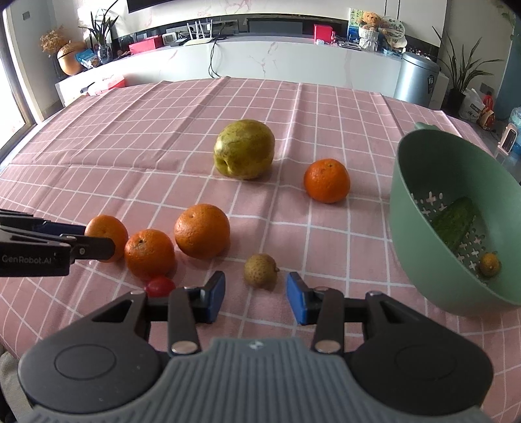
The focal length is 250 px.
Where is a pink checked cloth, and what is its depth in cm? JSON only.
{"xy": [127, 153], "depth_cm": 31.4}
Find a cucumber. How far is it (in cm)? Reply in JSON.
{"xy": [451, 224], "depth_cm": 17.0}
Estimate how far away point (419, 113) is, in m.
0.396
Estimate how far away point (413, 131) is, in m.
0.187
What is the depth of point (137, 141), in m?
0.338
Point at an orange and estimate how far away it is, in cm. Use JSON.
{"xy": [201, 231], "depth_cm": 18.3}
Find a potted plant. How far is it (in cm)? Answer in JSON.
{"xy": [105, 56], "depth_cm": 146.4}
